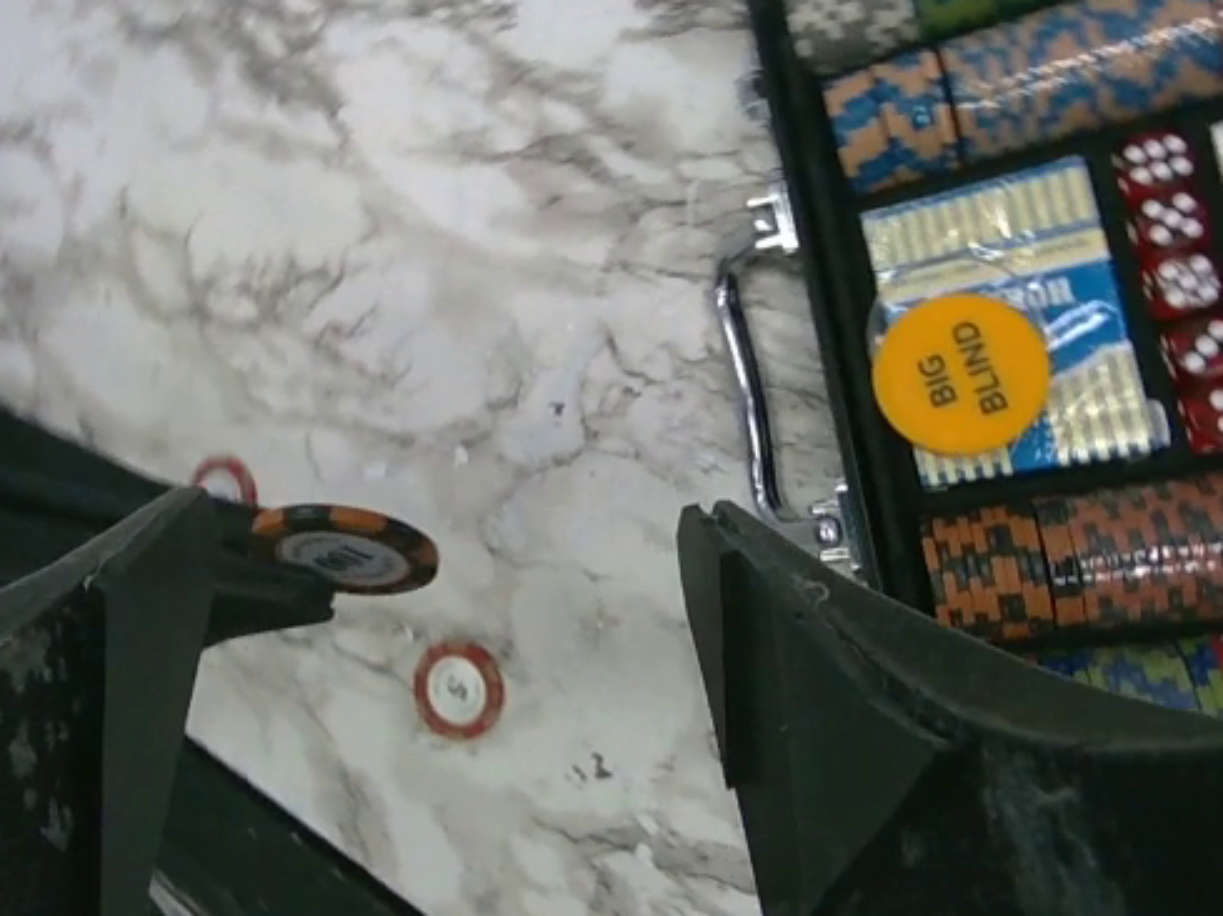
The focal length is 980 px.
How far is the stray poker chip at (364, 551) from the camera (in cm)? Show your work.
Physical span ≈ 3.8 cm
Edges: (253, 533), (436, 564)
Apparent span = √((436 - 253)² + (564 - 533)²) = 186 px
Depth = focal length × physical span / apparent span = 980 × 3.8 / 186 = 20.0 cm
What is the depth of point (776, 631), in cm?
11.0
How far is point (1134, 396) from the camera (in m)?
0.281
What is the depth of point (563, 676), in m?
0.380
